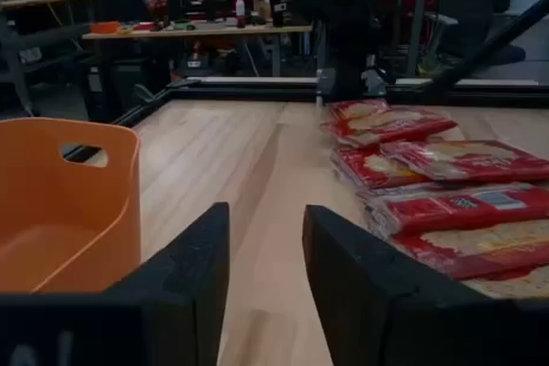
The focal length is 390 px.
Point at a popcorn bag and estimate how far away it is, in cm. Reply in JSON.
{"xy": [452, 160], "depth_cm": 43.8}
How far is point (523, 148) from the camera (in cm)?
52.2
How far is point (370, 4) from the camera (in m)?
0.50
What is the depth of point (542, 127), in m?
0.59
